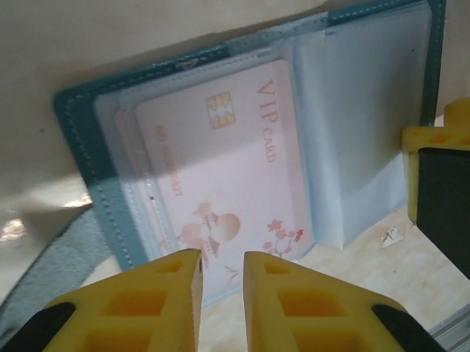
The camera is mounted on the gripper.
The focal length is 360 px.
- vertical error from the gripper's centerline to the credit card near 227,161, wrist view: 0.8cm up
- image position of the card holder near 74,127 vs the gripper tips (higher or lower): higher
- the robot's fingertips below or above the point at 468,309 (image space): above
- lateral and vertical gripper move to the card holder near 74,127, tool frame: 4.5cm to the left, then 2.7cm up
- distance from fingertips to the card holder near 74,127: 6.0cm
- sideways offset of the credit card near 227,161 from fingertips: 0.1cm to the right
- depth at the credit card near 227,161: 12.7cm
